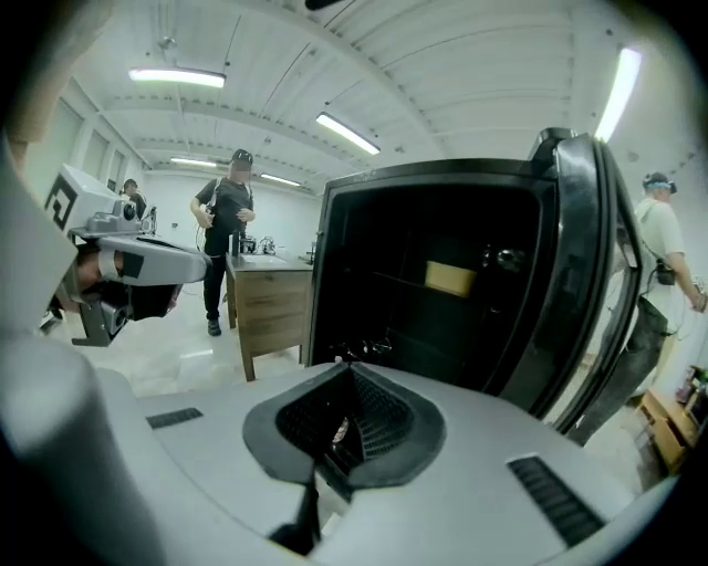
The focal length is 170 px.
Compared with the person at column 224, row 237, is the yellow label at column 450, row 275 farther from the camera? nope
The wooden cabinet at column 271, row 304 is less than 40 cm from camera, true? nope
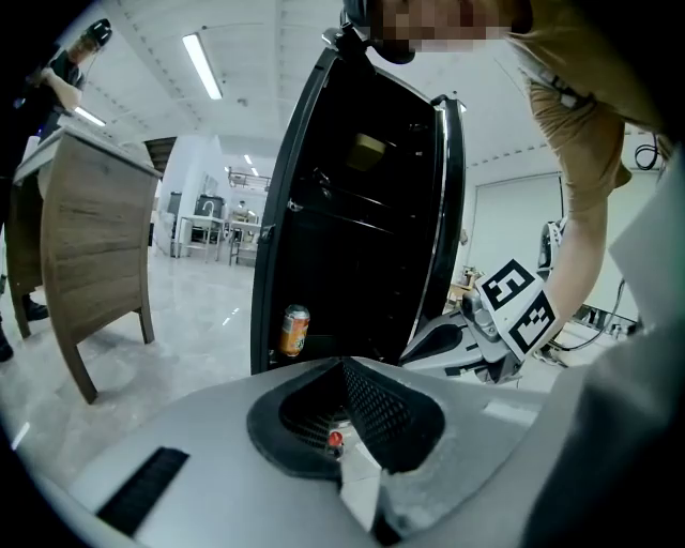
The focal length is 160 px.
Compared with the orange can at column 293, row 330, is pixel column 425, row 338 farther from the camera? nope
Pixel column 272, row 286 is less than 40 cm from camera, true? yep
